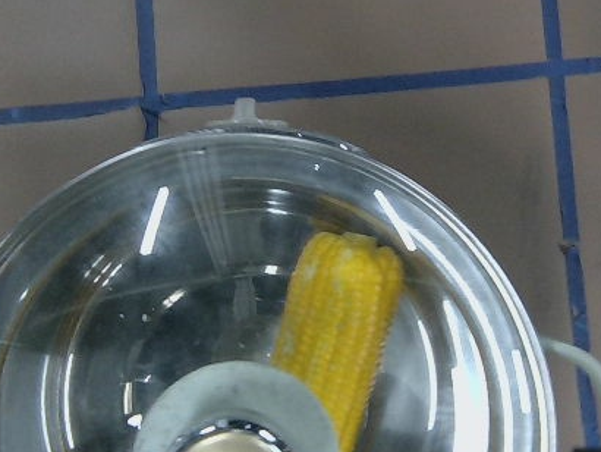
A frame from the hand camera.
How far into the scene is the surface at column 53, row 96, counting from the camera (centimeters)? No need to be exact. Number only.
40
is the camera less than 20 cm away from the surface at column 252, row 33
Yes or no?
no
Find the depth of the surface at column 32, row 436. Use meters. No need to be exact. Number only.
0.30
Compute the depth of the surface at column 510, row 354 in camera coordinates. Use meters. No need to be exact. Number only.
0.27
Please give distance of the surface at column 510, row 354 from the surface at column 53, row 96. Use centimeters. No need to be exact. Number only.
29
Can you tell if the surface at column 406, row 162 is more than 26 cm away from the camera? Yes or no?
yes
